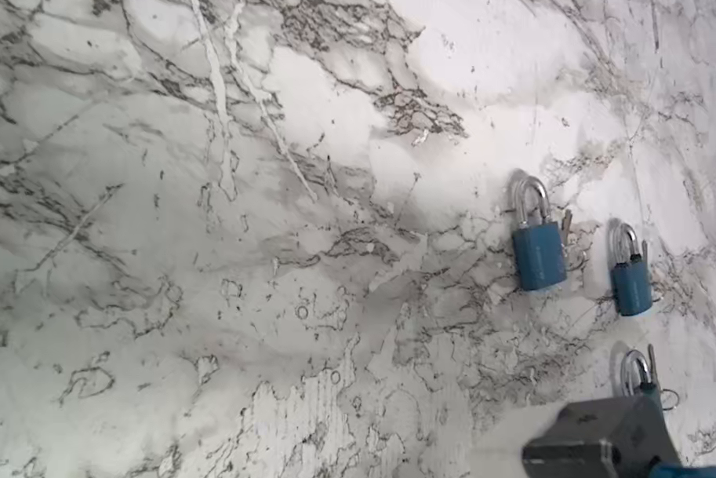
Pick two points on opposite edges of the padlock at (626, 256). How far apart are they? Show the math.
True span ~ 6.6 cm
Opposite edges: (623, 223), (634, 315)
Apparent span = sqrt((634 - 623)**2 + (315 - 223)**2) = 93 px
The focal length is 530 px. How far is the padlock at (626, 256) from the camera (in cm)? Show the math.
Depth = focal length * true span / apparent span = 530 * 6.6 / 93 = 37.6 cm
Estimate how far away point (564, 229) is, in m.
0.351
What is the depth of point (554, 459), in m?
0.134
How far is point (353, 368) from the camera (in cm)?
23.3
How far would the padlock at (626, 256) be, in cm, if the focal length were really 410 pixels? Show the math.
Depth = focal length * true span / apparent span = 410 * 6.6 / 93 = 29.1 cm
